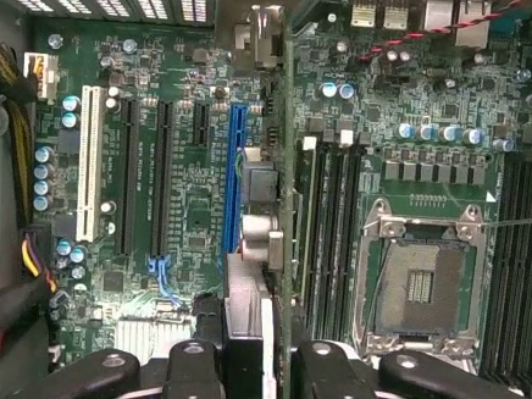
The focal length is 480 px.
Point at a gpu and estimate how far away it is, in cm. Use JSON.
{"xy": [251, 276], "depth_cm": 14.1}
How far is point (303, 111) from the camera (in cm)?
27.8
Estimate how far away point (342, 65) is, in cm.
27.6
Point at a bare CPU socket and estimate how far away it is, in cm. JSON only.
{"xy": [424, 282], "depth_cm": 28.8}
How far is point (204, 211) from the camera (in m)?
0.28
